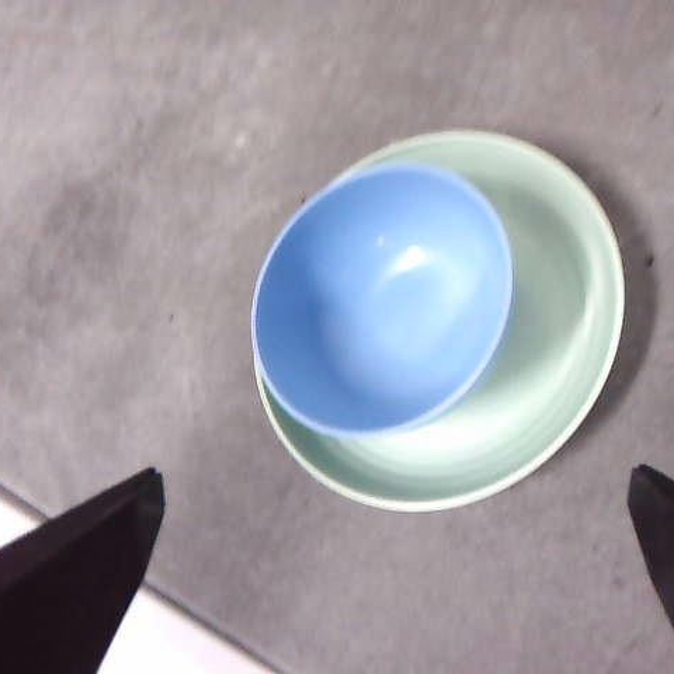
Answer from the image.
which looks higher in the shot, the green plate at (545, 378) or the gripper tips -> In the shot, the green plate at (545, 378) appears higher than the gripper tips.
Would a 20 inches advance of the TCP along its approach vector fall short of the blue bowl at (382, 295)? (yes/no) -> no
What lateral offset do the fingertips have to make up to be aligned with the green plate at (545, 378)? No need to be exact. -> 3 inches right, approximately.
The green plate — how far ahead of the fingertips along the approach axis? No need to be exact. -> Looks like 7 inches.
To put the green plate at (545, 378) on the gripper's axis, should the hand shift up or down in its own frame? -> Go down.
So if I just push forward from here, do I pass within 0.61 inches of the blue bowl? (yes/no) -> no
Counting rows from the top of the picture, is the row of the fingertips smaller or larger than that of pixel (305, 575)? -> The row number is smaller for the fingertips.
